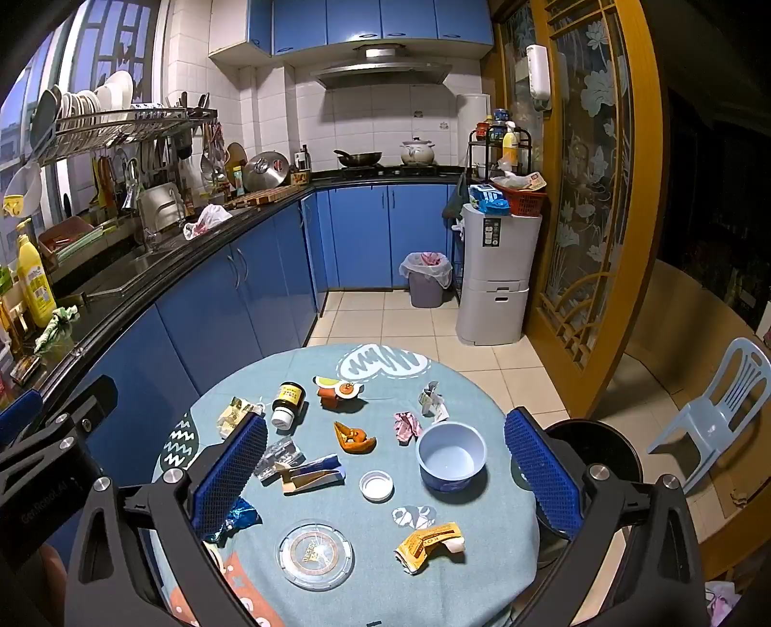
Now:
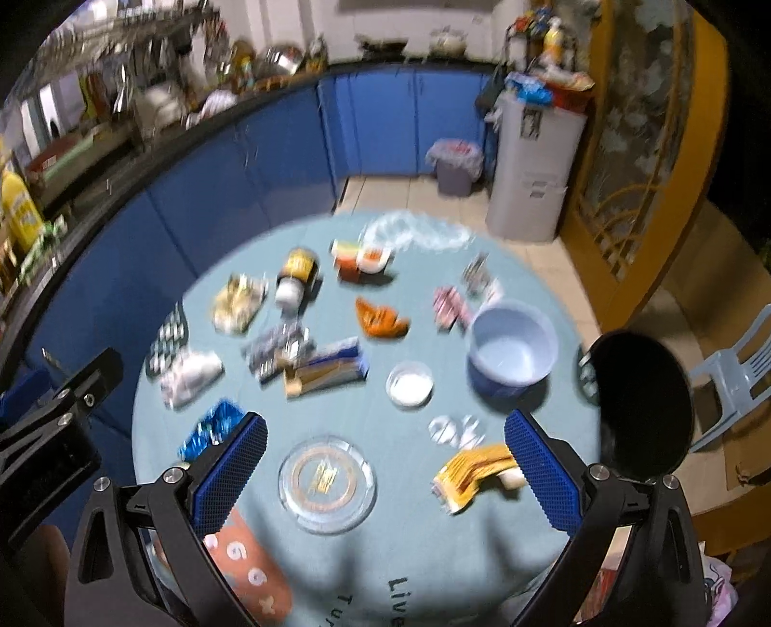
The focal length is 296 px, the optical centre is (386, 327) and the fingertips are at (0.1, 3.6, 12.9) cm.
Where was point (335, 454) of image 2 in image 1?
[322, 535]
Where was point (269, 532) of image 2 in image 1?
[272, 590]
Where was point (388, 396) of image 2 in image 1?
[361, 493]
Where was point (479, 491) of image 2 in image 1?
[431, 557]
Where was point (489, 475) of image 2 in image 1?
[435, 543]
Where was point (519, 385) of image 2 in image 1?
[460, 481]
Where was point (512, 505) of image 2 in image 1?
[460, 567]
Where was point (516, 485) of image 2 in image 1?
[460, 549]
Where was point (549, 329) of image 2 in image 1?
[479, 440]
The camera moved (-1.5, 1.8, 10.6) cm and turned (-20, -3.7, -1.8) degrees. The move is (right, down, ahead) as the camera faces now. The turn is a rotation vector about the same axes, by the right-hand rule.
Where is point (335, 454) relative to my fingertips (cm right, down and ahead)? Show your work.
In image 1: (322, 535)
Lens distortion: too large to triangulate
Depth ≈ 23.9 cm
Right of the camera ≈ -4.4 cm
Down from the camera ≈ 11.1 cm
Offset = (right, down, depth) − fingertips = (-4.4, 11.1, 23.9) − (0.1, 3.6, 12.9) = (-4.5, 7.5, 11.0) cm
Between the fingers? no
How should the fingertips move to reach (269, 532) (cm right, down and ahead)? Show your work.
In image 1: (272, 590)
Lens distortion: too large to triangulate
Depth ≈ 19.4 cm
Right of the camera ≈ -10.0 cm
Down from the camera ≈ 17.6 cm
Offset = (right, down, depth) − fingertips = (-10.0, 17.6, 19.4) − (0.1, 3.6, 12.9) = (-10.1, 14.0, 6.5) cm
Between the fingers? no
